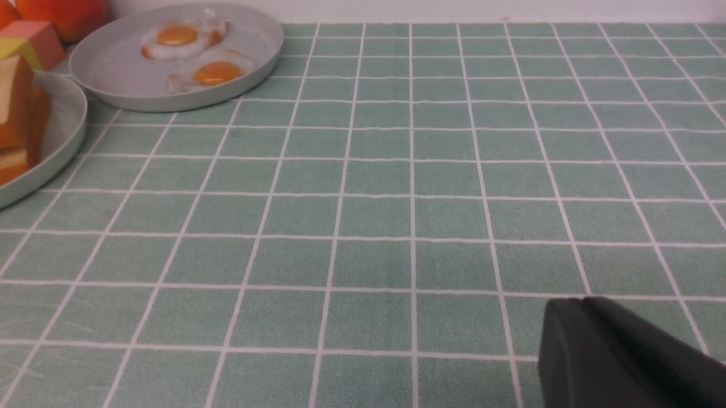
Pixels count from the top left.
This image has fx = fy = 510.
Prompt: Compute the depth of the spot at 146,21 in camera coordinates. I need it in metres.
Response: 0.526m

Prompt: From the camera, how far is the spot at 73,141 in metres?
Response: 0.368m

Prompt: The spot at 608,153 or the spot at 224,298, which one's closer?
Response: the spot at 224,298

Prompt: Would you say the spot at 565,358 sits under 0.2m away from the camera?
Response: yep

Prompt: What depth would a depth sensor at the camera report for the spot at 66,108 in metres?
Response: 0.418m

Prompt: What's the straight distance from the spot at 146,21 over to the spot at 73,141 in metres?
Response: 0.215m

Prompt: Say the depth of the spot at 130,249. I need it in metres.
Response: 0.314m

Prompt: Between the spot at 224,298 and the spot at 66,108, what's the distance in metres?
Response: 0.250m

